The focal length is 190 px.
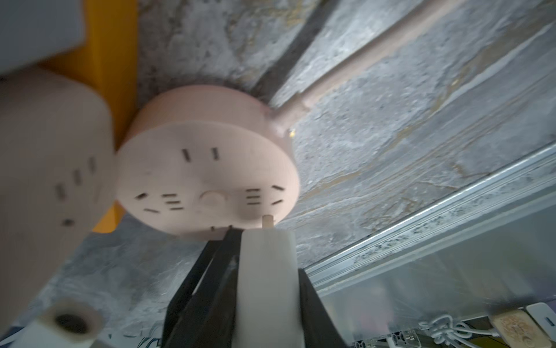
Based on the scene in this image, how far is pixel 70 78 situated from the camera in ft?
0.215

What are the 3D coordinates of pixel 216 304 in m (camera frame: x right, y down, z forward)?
(-0.020, 0.046, 0.072)

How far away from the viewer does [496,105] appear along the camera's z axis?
121 mm

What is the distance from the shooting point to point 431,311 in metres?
0.399

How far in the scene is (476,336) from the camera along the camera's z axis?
18.01 inches

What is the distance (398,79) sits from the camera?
0.356 ft

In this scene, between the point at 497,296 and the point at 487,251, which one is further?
the point at 497,296

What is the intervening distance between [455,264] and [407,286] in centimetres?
7.6

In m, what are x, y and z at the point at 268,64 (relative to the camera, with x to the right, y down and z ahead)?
(-0.001, -0.051, 0.101)

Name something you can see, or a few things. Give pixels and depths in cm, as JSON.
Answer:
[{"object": "white plug", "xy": [264, 289], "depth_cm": 7.2}]

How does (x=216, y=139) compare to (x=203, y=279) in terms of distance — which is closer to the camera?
(x=216, y=139)

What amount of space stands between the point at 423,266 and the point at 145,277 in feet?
1.192

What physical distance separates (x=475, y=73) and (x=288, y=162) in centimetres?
11.5

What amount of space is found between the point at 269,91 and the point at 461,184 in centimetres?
18.1

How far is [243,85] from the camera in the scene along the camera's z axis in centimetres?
10.7

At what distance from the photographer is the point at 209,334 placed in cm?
6.0

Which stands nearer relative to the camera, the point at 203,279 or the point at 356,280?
the point at 203,279

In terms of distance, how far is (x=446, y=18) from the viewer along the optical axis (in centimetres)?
9.1
